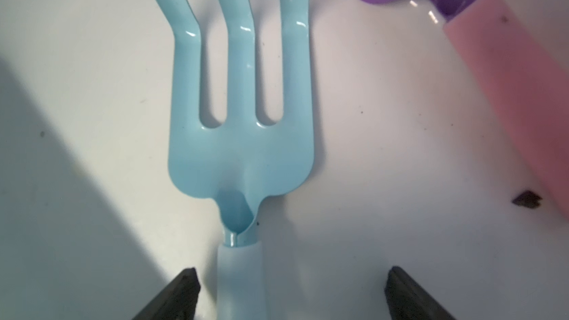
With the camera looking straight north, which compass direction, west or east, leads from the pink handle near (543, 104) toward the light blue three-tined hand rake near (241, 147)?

west

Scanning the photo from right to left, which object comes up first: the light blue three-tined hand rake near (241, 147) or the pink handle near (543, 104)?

the pink handle

